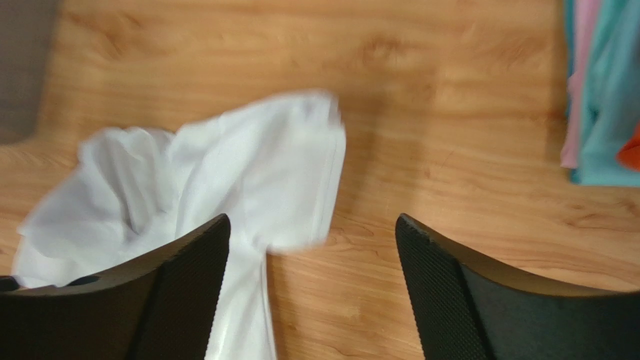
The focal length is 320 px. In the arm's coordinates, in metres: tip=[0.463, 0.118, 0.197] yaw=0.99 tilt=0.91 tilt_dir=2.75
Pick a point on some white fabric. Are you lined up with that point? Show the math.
White fabric: at (247, 164)
Going straight down, the gripper lands at: (358, 197)
Error right in the picture ≈ -0.107 m
Error up in the picture ≈ 0.033 m
Picture right, in the arm's axes = (cos(yaw), sin(yaw)) = (cos(0.99), sin(0.99)) = (0.549, 0.836)
Picture up, in the arm's axes = (-sin(yaw), cos(yaw)) = (-0.836, 0.549)
Move = error right * picture right + error up * picture up = -0.107 * (0.549, 0.836) + 0.033 * (-0.836, 0.549) = (-0.086, -0.071) m
New position = tip + move = (0.463, 0.118) + (-0.086, -0.071) = (0.377, 0.047) m
Distance to move = sqrt((-0.086)^2 + (-0.071)^2) = 0.112 m
Lined up (within 0.02 m)? 0.112 >= 0.02, so no
